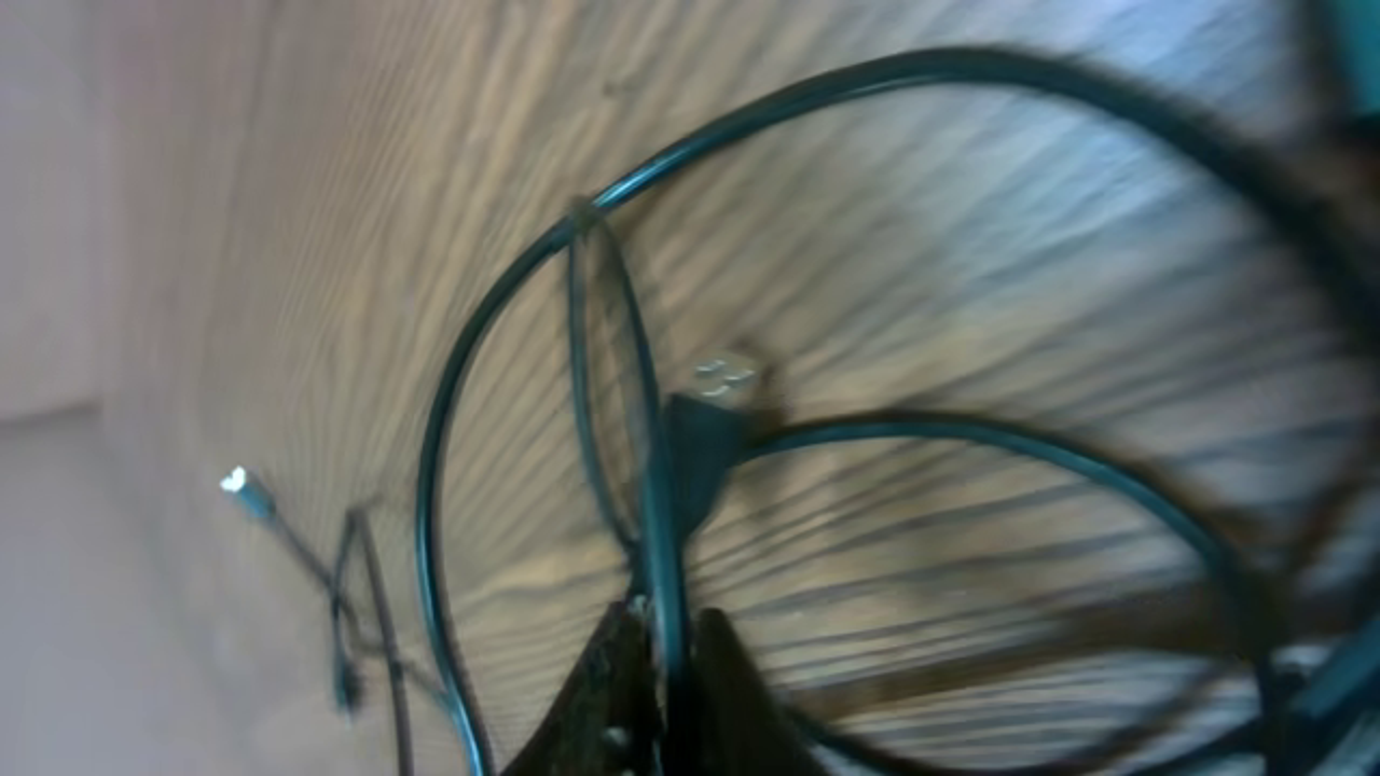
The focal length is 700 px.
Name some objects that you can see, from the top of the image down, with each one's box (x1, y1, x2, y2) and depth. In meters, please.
1. thin black cable: [416, 47, 1380, 776]; 0.085 m
2. black usb cable: [358, 47, 1380, 776]; 0.149 m
3. thin black cable: [328, 509, 414, 776]; 0.334 m

